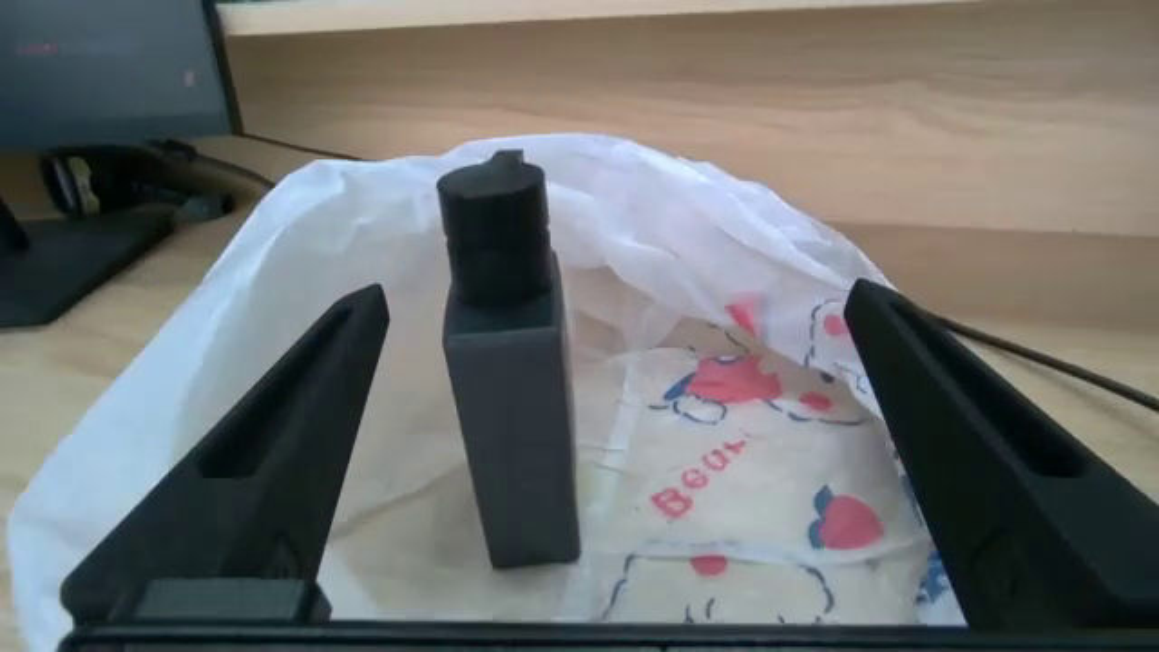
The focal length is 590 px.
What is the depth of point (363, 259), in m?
0.23
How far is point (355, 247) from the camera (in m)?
0.23
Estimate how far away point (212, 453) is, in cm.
7.8
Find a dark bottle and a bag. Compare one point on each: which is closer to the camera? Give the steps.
Dark bottle: at (504, 334), depth: about 16.4 cm
Bag: at (750, 517), depth: about 23.0 cm
Compare the depths: 16.4 < 23.0
Closer: dark bottle
